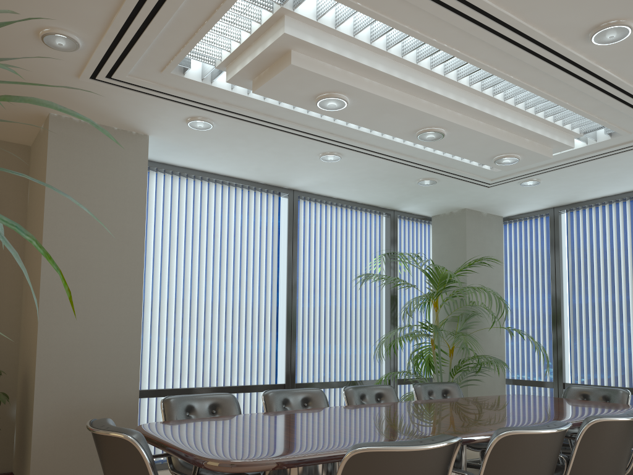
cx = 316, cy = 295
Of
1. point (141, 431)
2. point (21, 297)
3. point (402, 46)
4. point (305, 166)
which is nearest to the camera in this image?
point (141, 431)

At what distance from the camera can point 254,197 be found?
627cm

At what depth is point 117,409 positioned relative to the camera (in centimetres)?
446

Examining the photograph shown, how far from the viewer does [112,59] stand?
11.3 feet

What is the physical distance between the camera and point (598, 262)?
674cm

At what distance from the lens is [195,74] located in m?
3.72

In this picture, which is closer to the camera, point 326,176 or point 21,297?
point 21,297

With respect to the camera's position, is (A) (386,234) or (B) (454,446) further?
(A) (386,234)

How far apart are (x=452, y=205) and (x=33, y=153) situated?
4.84m

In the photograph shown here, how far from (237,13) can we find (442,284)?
4211mm

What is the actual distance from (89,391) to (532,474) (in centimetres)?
331

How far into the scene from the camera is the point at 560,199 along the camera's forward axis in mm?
6710

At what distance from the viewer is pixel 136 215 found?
466 cm

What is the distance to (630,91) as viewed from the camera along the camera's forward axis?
12.5 ft

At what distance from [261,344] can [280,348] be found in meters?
0.27

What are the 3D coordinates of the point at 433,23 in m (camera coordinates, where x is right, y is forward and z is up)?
(0.65, 3.03, 1.51)

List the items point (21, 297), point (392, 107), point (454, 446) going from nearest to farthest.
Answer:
point (454, 446) < point (392, 107) < point (21, 297)

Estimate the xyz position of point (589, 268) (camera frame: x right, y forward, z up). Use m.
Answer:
(3.39, 6.77, 0.33)

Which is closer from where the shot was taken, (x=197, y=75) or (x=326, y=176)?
(x=197, y=75)

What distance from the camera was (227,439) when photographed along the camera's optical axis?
2867 mm

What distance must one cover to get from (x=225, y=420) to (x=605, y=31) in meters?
3.22

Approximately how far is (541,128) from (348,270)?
10.2ft

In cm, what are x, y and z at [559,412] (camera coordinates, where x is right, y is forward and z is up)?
(184, 413, -89)
